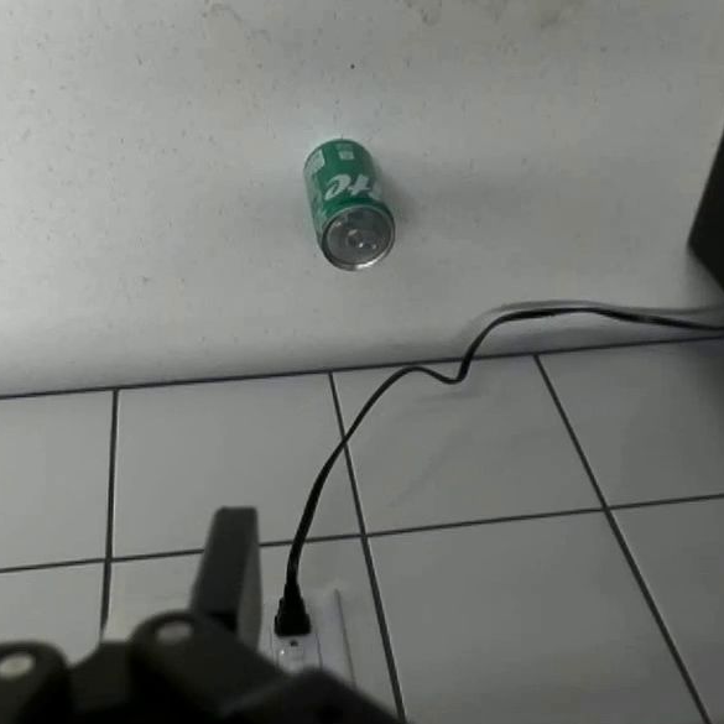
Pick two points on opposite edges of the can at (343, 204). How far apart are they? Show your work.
Real span ≈ 5.4 cm
Edges: (310, 216), (382, 192)
Apparent span = √((382 - 310)² + (216 - 192)²) = 76 px
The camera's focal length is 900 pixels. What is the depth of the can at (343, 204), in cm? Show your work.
Depth = focal length · real span / apparent span = 900 · 5.4 / 76 = 63.9 cm
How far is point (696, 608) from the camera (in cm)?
68.0
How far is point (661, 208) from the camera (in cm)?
78.8
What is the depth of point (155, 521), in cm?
73.5
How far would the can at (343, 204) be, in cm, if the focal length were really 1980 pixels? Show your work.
Depth = focal length · real span / apparent span = 1980 · 5.4 / 76 = 140.7 cm
